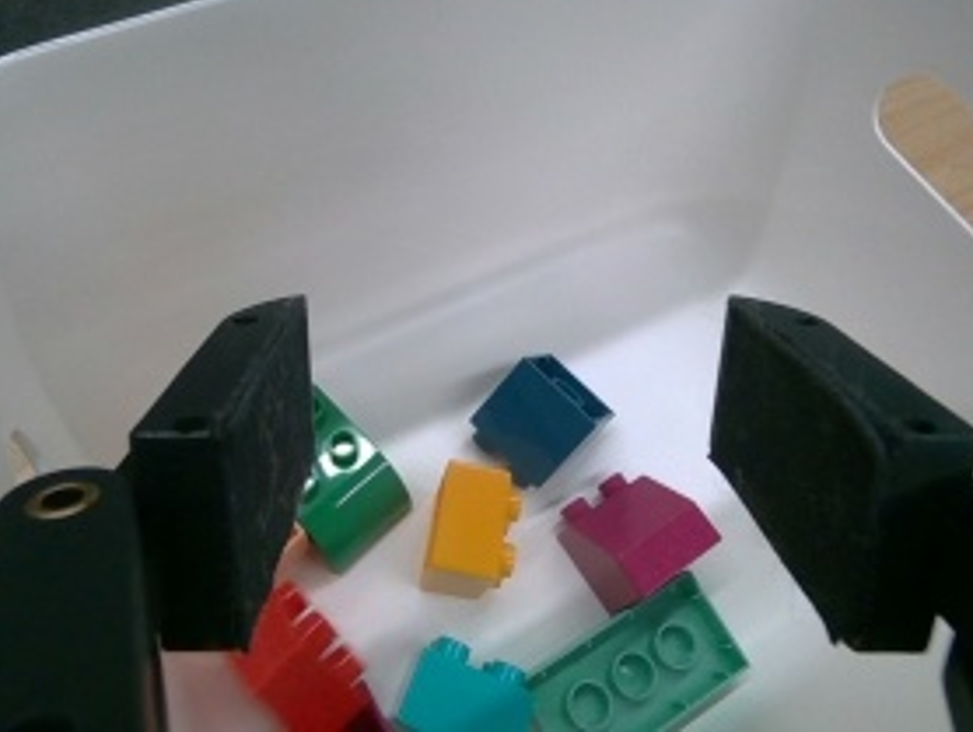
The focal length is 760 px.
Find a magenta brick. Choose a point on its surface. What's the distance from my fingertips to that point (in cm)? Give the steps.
Where the fingertips would meet: pixel (511, 356), depth ≈ 11.2 cm
Magenta brick: pixel (635, 537), depth ≈ 21.8 cm
Forward = object depth - fingertip depth = 21.8 - 11.2 = 10.6 cm
Right of the fingertips ≈ 4.6 cm
Down from the fingertips ≈ 5.8 cm
Straight-line distance = √(forward² + right² + down²) = √(10.6² + 4.6² + 5.8²) = 12.9 cm
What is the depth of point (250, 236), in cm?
20.6
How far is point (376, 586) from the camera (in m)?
0.233
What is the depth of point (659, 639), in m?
0.224
